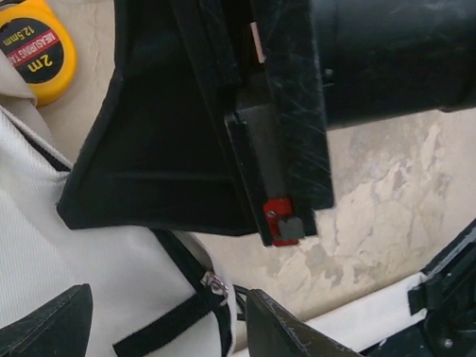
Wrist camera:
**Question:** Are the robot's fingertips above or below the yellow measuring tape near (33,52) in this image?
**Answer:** Below.

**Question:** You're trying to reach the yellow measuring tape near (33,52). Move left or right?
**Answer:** left

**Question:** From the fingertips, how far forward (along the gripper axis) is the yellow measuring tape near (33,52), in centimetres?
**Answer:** 16.6

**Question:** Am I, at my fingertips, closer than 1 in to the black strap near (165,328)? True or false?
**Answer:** False.

